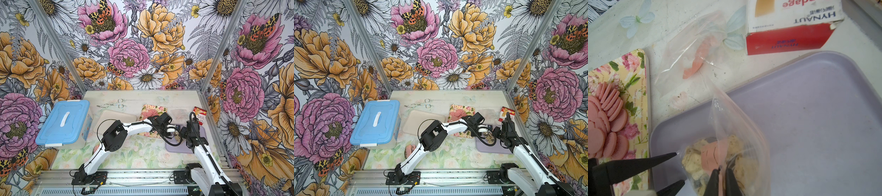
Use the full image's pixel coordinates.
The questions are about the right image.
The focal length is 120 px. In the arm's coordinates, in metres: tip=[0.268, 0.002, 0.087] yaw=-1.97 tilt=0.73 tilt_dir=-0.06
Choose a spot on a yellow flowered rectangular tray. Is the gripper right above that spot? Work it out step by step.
Yellow flowered rectangular tray: pixel (628, 68)
Where the gripper would land: (728, 167)
Gap right in the image ≈ -0.248 m
Gap up in the image ≈ 0.163 m
Image right, in the arm's axes = (cos(yaw), sin(yaw)) = (cos(-1.97), sin(-1.97)) = (-0.389, -0.921)
Image up, in the arm's axes = (-sin(yaw), cos(yaw)) = (0.921, -0.389)
Move = gap right · image right + gap up · image up = -0.248 · (-0.389, -0.921) + 0.163 · (0.921, -0.389) = (0.247, 0.165) m
Target = tip + move = (0.268, 0.002) + (0.247, 0.165) = (0.515, 0.167) m
Length of the move = √(0.247² + 0.165²) = 0.297 m
Lined up (within 0.02 m)? 0.297 ≥ 0.02, so no
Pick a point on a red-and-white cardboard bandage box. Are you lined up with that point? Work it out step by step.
Red-and-white cardboard bandage box: pixel (790, 39)
Where the gripper would land: (728, 167)
Gap right in the image ≈ 0.077 m
Gap up in the image ≈ 0.146 m
Image right, in the arm's axes = (cos(yaw), sin(yaw)) = (cos(-1.97), sin(-1.97)) = (-0.389, -0.921)
Image up, in the arm's axes = (-sin(yaw), cos(yaw)) = (0.921, -0.389)
Move = gap right · image right + gap up · image up = 0.077 · (-0.389, -0.921) + 0.146 · (0.921, -0.389) = (0.105, -0.128) m
Target = tip + move = (0.268, 0.002) + (0.105, -0.128) = (0.373, -0.126) m
Length of the move = √(0.105² + (-0.128)²) = 0.166 m
Lined up (within 0.02 m)? 0.166 ≥ 0.02, so no
